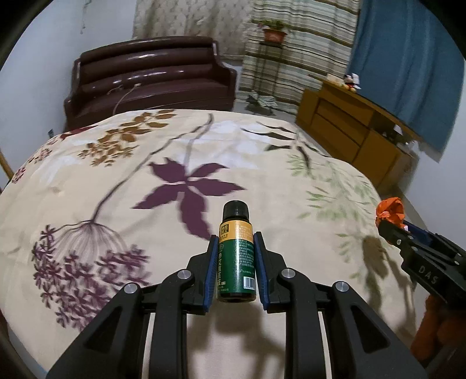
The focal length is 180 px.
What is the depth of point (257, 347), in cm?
10.1
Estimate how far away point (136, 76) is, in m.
1.46
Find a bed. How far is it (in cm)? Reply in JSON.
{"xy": [87, 181], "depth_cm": 19.0}
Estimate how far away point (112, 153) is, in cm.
24.0
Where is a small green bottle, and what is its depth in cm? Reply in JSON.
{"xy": [236, 259], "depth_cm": 9.7}
